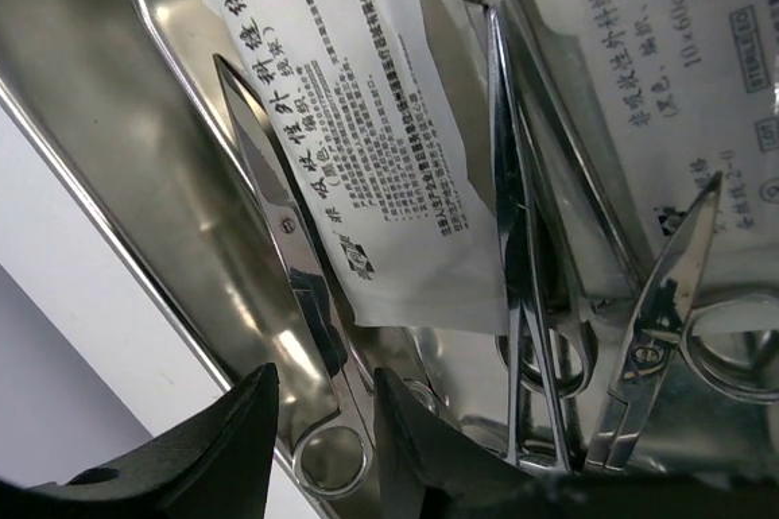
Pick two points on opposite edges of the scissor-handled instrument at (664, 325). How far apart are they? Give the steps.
Real span ~ 1.1 cm
Endpoints: (634, 313), (684, 333)
Span in the image = sqrt((684 - 634)**2 + (333 - 313)**2) = 54 px
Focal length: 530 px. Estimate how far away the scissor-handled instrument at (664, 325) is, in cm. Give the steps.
Distance = focal length * real span / span in the image = 530 * 1.1 / 54 = 10.8 cm
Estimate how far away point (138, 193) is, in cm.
14.4
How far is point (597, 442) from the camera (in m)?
0.153
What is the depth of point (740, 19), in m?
0.078
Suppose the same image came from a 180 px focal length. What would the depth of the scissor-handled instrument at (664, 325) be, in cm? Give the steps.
Distance = focal length * real span / span in the image = 180 * 1.1 / 54 = 3.7 cm
